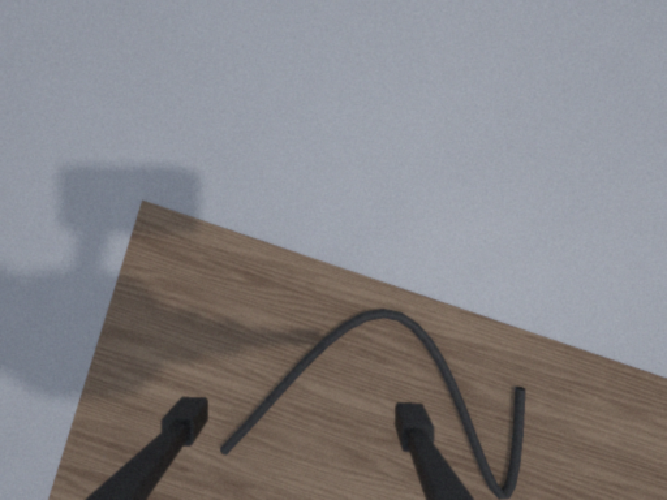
Estimate how far the spot at (430, 331) lies from the spot at (515, 4) in the physical scene. Roughly is fine. 8 in
How far is the spot at (549, 386) from me, looking through this camera? Roughly is fine. 9 in
What's the length of the vector from the spot at (549, 386) to the spot at (226, 180)? Roughly is fine. 9 in
What's the distance from my viewpoint to the spot at (291, 195)? Roughly is fine. 9 in
Would you say the spot at (615, 177) lies more than 20 in from where the camera is? Return a boolean. false
